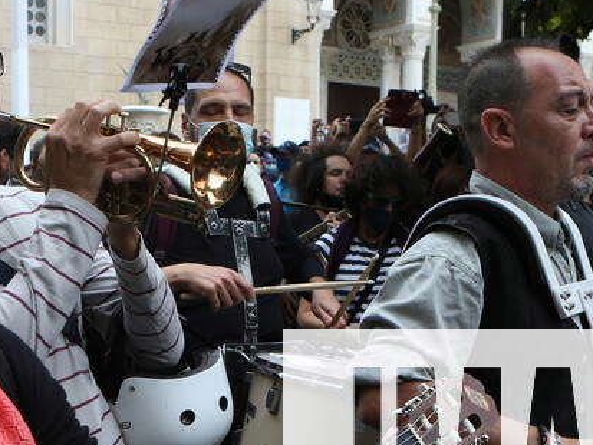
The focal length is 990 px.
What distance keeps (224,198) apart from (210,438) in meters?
0.75

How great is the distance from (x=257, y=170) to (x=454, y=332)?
200 centimetres

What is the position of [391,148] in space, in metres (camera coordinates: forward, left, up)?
(6.47, -0.58, 0.46)

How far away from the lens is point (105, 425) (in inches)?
104

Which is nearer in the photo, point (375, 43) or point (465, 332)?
point (465, 332)

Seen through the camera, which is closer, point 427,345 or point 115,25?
point 427,345

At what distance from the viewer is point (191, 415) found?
287 centimetres

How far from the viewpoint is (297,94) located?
22736 millimetres

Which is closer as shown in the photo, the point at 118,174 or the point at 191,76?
the point at 118,174

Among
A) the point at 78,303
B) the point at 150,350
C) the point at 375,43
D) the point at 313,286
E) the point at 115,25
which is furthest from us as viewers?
the point at 375,43

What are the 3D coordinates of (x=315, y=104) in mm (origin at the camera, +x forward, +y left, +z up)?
(23181, -375, 2670)

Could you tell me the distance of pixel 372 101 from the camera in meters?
27.2

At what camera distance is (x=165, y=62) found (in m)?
2.95

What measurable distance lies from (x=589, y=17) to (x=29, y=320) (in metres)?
6.19

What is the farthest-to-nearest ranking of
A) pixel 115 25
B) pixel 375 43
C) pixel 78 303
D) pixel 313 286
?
pixel 375 43 > pixel 115 25 > pixel 313 286 > pixel 78 303

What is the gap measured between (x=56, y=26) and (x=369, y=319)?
19.9m

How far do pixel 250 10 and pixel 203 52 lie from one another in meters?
0.20

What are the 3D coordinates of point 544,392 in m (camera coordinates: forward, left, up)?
(2.40, -0.57, -0.40)

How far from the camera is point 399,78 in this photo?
2620 cm

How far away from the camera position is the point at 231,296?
3.04 meters

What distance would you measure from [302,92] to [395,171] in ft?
57.8

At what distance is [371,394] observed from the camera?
2.21m

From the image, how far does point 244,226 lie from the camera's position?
389 cm
